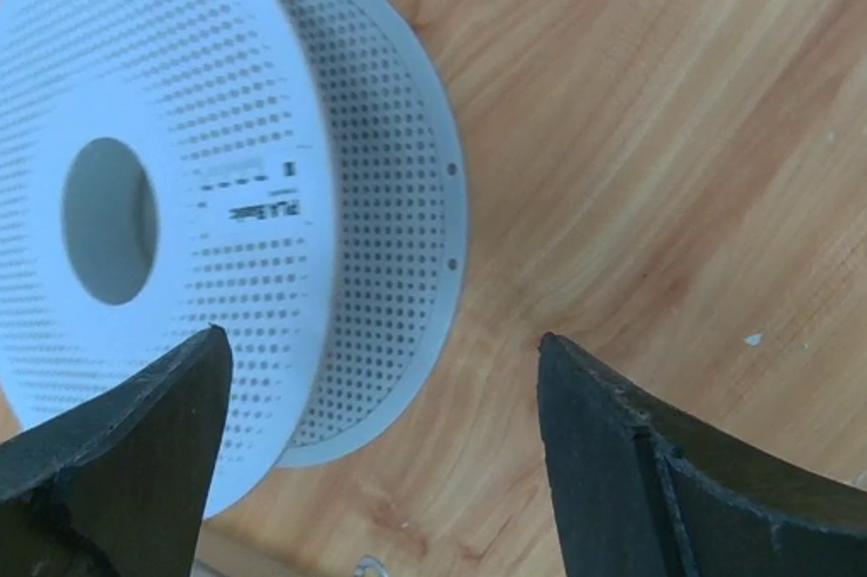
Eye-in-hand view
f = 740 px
**Quick one: depth of the spool @ (214, 168) in cm? Tell me briefly.**
About 20.3 centimetres from the camera.

**Lateral offset, tool tip to the spool @ (214, 168) in cm? Tell me briefly.**
Roughly 4.7 centimetres left for the spool @ (214, 168).

**State the distance between the gripper fingertips and the perforated flange @ (383, 93). Use cm. Tell me briefly.**
Around 11.7 centimetres, I'd say.

